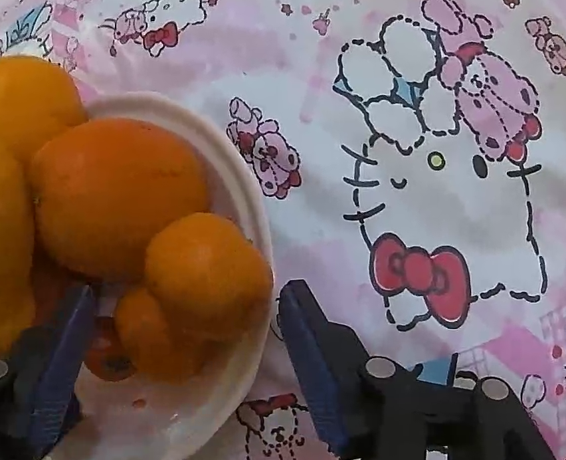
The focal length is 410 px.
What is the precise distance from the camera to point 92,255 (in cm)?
13.9

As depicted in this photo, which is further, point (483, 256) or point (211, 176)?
point (211, 176)

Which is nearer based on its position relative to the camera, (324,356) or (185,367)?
(324,356)

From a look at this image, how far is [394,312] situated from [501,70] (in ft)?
0.363

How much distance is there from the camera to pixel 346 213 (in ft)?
0.569

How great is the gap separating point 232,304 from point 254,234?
0.041 meters

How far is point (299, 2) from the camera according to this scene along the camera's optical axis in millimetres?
188

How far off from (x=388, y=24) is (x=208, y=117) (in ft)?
0.330

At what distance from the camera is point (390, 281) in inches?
6.35

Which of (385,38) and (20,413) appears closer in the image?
(20,413)

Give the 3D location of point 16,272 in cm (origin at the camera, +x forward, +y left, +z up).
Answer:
(12.0, 9.1, -1.7)

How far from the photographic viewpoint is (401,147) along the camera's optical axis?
16.8 centimetres

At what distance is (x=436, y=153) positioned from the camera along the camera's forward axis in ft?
0.531

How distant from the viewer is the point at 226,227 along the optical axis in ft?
0.432

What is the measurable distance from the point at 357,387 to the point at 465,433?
2.5 cm

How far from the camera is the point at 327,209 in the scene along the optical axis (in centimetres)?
17.6

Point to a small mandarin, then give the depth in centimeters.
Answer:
(206, 269), 12.3 centimeters

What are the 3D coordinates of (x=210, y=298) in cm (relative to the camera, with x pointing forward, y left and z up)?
(12.4, 2.2, -2.1)

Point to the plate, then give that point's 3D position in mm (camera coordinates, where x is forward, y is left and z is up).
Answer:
[242, 177], at (164, 16, 21)
